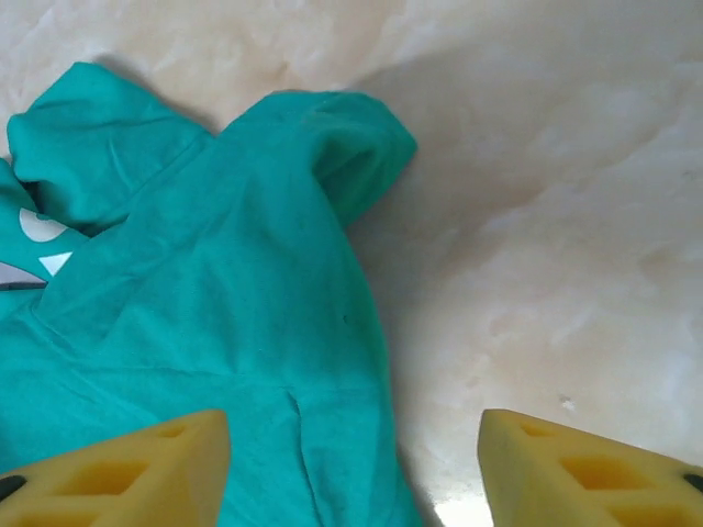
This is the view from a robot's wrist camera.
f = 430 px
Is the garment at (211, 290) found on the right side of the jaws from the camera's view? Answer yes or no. no
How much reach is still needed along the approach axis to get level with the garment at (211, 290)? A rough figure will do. approximately 6 centimetres
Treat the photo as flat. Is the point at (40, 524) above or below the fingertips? below
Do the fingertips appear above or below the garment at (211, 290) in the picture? below
